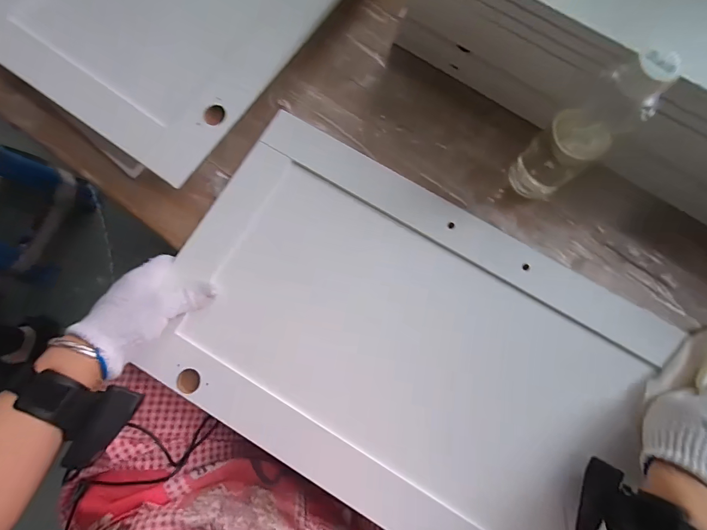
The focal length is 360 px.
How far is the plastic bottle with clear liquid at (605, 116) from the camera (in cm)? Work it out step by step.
Opposite edges: (513, 190), (676, 54)
Physical size ≈ 20.8 cm
Size in the image = √((676 - 513)² + (190 - 54)²) = 212 px
Depth = focal length × physical size / size in the image = 360 × 20.8 / 212 = 35.3 cm
